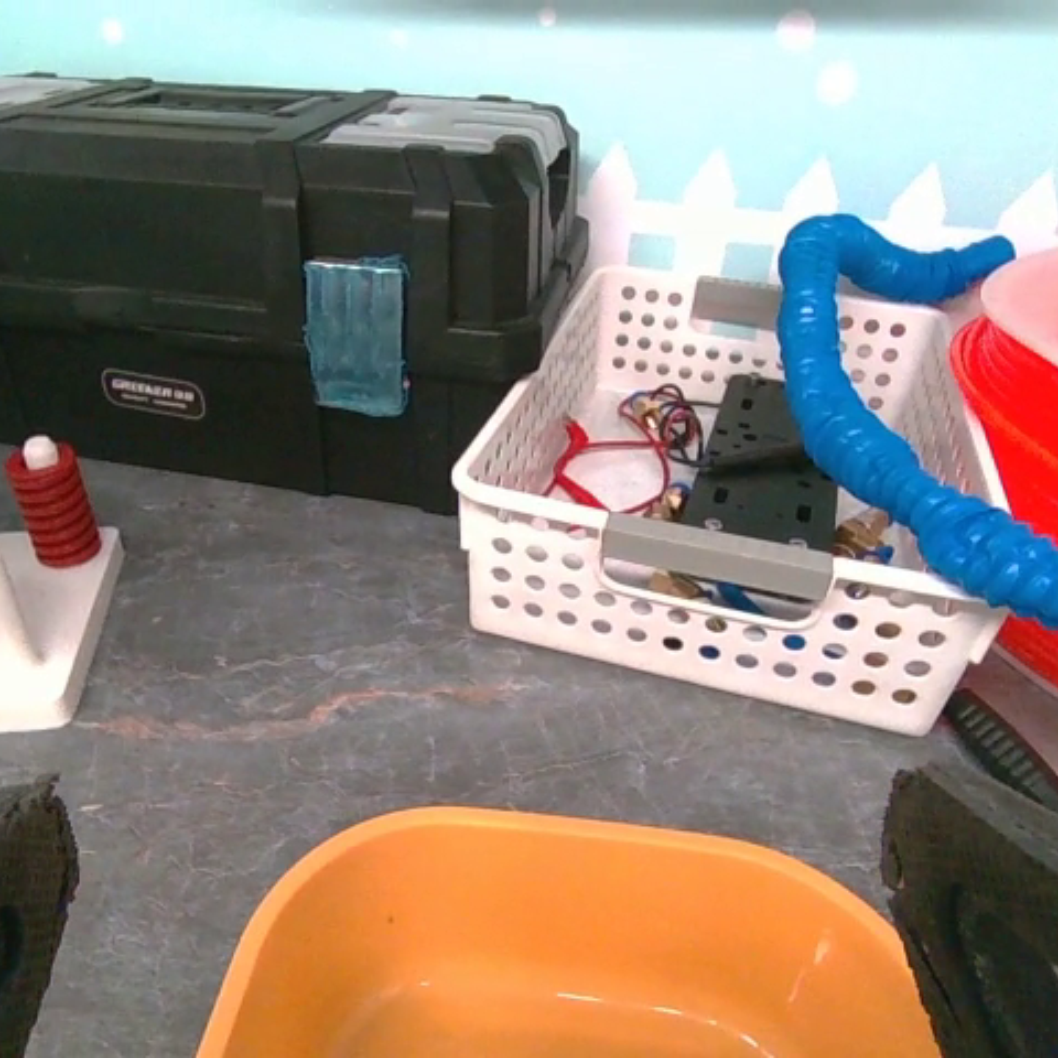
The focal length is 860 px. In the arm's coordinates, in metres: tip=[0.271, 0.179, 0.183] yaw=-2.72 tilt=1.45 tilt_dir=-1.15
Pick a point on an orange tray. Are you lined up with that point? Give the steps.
Orange tray: at (439, 931)
Going straight down, the gripper lands: below the picture
Error right in the picture ≈ -0.002 m
Error up in the picture ≈ 0.076 m
Picture right, in the arm's axes = (cos(yaw), sin(yaw)) = (cos(-2.72), sin(-2.72)) = (-0.912, -0.409)
Picture up, in the arm's axes = (-sin(yaw), cos(yaw)) = (0.409, -0.912)
Move = error right × picture right + error up × picture up = -0.002 × (-0.912, -0.409) + 0.076 × (0.409, -0.912) = (0.033, -0.068) m
New position = tip + move = (0.271, 0.179) + (0.033, -0.068) = (0.304, 0.111) m
Distance to move = √(0.033² + (-0.068)²) = 0.076 m
Lined up (within 0.02 m)? 0.076 ≥ 0.02, so no
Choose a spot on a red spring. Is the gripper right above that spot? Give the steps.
Red spring: at (51, 497)
Going straight down, the gripper lands: below the picture
Error right in the picture ≈ -0.173 m
Error up in the picture ≈ 0.247 m
Picture right, in the arm's axes = (cos(yaw), sin(yaw)) = (cos(-2.72), sin(-2.72)) = (-0.912, -0.409)
Picture up, in the arm's axes = (-sin(yaw), cos(yaw)) = (0.409, -0.912)
Move = error right × picture right + error up × picture up = -0.173 × (-0.912, -0.409) + 0.247 × (0.409, -0.912) = (0.259, -0.155) m
New position = tip + move = (0.271, 0.179) + (0.259, -0.155) = (0.530, 0.024) m
Distance to move = √(0.259² + (-0.155)²) = 0.302 m
Lined up (within 0.02 m)? 0.302 ≥ 0.02, so no
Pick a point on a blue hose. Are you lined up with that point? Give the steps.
Blue hose: at (973, 541)
Going straight down, the gripper lands: below the picture
Error right in the picture ≈ 0.163 m
Error up in the picture ≈ 0.160 m
Picture right, in the arm's axes = (cos(yaw), sin(yaw)) = (cos(-2.72), sin(-2.72)) = (-0.912, -0.409)
Picture up, in the arm's axes = (-sin(yaw), cos(yaw)) = (0.409, -0.912)
Move = error right × picture right + error up × picture up = 0.163 × (-0.912, -0.409) + 0.160 × (0.409, -0.912) = (-0.083, -0.213) m
New position = tip + move = (0.271, 0.179) + (-0.083, -0.213) = (0.188, -0.034) m
Distance to move = √((-0.083)² + (-0.213)²) = 0.229 m
Lined up (within 0.02 m)? 0.229 ≥ 0.02, so no
